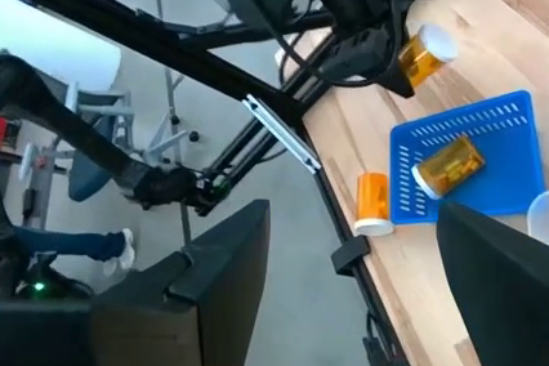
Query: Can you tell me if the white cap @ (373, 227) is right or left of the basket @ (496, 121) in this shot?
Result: left
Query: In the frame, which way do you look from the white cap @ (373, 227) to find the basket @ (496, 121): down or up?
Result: up
